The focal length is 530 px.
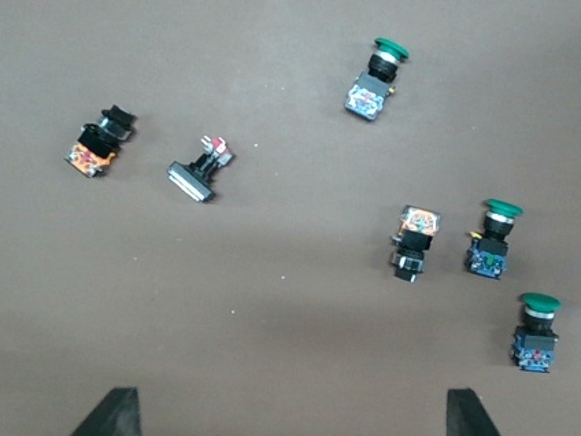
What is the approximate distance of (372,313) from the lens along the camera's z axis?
1.884 ft

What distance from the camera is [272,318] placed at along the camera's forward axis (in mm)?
584

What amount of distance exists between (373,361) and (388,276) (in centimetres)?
9.6

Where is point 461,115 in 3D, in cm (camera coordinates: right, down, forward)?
(17.9, -10.7, 54.4)

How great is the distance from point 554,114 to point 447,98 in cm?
11.4

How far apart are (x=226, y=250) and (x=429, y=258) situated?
21.8cm

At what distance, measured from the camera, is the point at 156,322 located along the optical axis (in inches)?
23.40

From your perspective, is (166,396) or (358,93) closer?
(358,93)

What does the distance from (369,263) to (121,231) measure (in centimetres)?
27.1

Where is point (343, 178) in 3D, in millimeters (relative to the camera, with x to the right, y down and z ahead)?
(56, -41, 561)

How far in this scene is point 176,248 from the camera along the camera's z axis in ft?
1.915

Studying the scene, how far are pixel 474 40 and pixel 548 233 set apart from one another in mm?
219

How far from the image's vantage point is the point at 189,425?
1.984ft

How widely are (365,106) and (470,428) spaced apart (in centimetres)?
44.2

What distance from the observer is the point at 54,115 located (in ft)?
1.898

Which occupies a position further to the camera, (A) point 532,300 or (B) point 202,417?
(B) point 202,417

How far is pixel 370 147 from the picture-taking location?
1.821ft

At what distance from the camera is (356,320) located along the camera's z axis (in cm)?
57.6

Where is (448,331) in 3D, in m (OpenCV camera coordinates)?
(0.173, 0.123, 0.570)

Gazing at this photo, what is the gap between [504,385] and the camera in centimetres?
57.1
